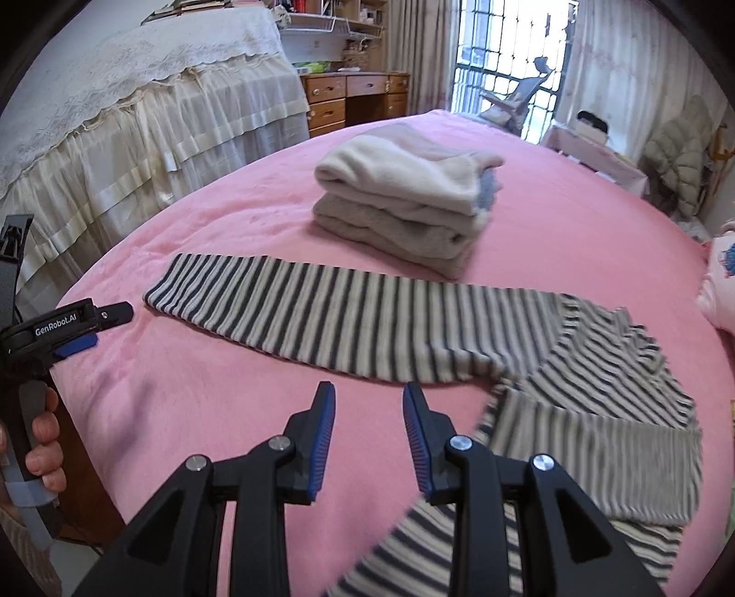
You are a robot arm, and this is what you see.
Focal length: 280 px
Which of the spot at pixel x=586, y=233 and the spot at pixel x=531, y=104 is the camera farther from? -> It would be the spot at pixel x=531, y=104.
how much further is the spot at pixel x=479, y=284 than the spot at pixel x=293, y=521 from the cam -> by 0.187 m
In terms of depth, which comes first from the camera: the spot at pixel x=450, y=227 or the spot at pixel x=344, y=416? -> The spot at pixel x=344, y=416 is closest.
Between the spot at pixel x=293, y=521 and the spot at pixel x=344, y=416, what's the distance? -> Best guess: 0.103 m.
